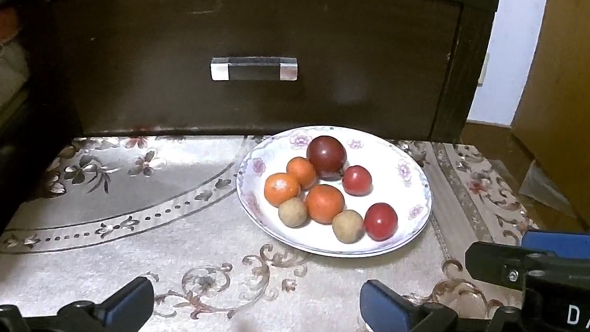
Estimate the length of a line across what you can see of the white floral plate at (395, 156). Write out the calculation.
Real span: about 18.1 cm
Edge pixels: (237, 172), (431, 211)
Span in pixels = sqrt((431 - 237)^2 + (211 - 172)^2) = 198 px
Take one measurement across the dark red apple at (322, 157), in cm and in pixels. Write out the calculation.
Real span: about 4.0 cm
Edge pixels: (306, 157), (347, 157)
Span in pixels = 347 - 306 = 41 px
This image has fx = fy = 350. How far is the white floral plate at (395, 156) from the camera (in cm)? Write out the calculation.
Depth = focal length * real span / span in pixels = 350 * 18.1 / 198 = 32.0 cm
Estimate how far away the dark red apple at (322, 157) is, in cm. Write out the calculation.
Depth = focal length * real span / span in pixels = 350 * 4.0 / 41 = 34.1 cm
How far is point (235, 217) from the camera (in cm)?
32.9
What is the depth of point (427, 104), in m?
0.380
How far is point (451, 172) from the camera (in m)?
0.373
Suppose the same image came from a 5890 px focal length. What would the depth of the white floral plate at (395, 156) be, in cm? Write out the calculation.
Depth = focal length * real span / span in pixels = 5890 * 18.1 / 198 = 538.4 cm
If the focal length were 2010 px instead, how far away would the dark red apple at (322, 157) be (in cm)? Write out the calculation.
Depth = focal length * real span / span in pixels = 2010 * 4.0 / 41 = 196.1 cm
